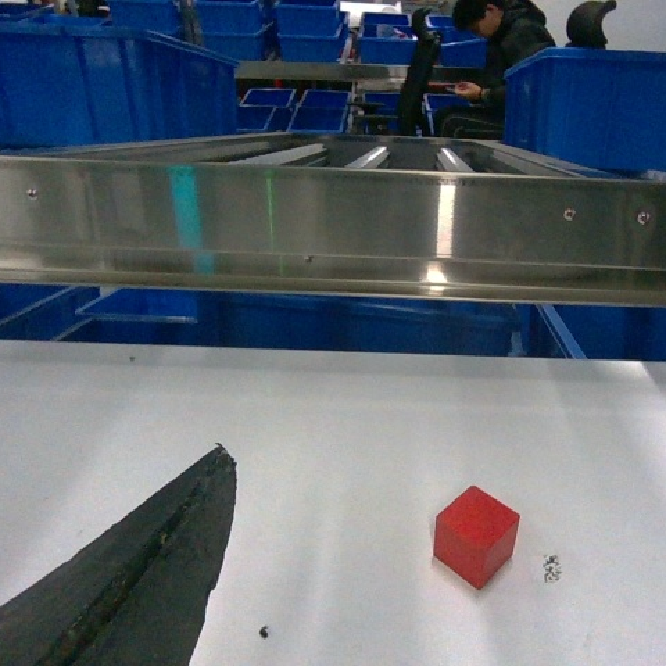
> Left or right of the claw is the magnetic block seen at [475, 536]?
right
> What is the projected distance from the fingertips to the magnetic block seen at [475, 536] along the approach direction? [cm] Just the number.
13.7
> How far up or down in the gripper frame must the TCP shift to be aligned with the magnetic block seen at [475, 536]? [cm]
17.7 down
